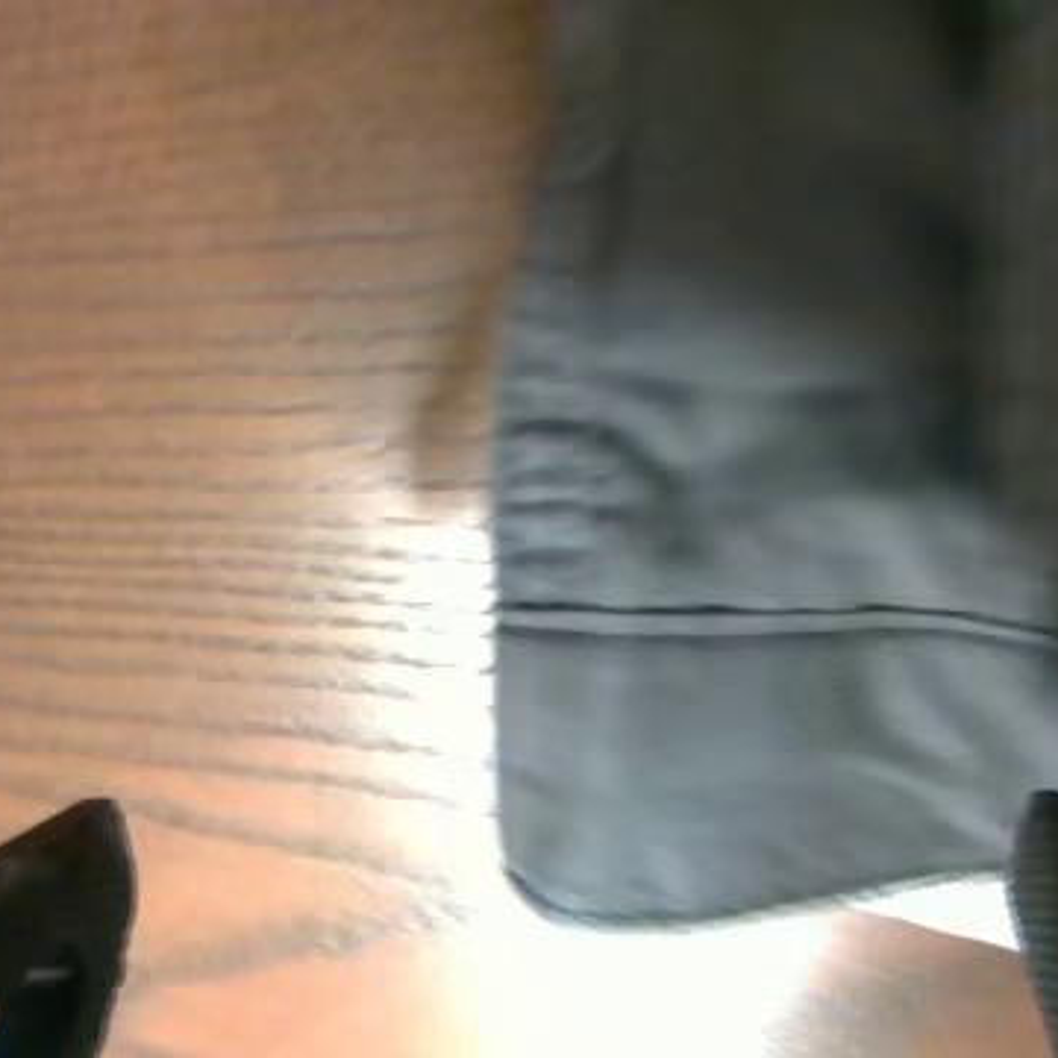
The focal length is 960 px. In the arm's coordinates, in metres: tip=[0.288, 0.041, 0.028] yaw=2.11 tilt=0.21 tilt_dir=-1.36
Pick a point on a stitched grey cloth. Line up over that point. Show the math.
Stitched grey cloth: at (1006, 442)
Going straight down, the gripper lands at: (625, 671)
Error right in the image ~ 0.044 m
Error up in the image ~ 0.037 m
Image right, in the arm's axes = (cos(yaw), sin(yaw)) = (cos(2.11), sin(2.11)) = (-0.513, 0.858)
Image up, in the arm's axes = (-sin(yaw), cos(yaw)) = (-0.858, -0.513)
Move = error right * image right + error up * image up = 0.044 * (-0.513, 0.858) + 0.037 * (-0.858, -0.513) = (-0.054, 0.019) m
Goal = tip + move = (0.288, 0.041) + (-0.054, 0.019) = (0.234, 0.060) m
Length of the move = sqrt((-0.054)**2 + 0.019**2) = 0.057 m
Lined up before moving (within 0.02 m)? 0.057 >= 0.02, so no
